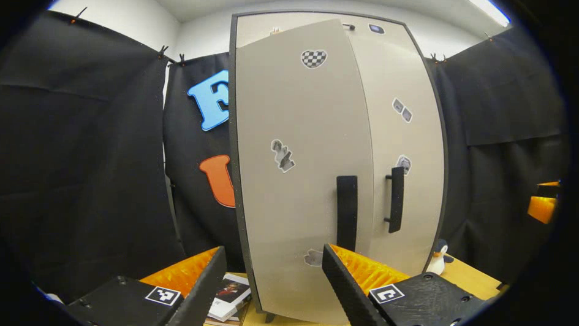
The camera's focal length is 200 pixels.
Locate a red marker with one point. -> Not in this picture
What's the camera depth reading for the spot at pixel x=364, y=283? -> Approximately 8.6 centimeters
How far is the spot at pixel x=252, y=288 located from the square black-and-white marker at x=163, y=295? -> Approximately 45.5 centimeters
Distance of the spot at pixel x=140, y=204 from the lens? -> Approximately 68.4 centimeters
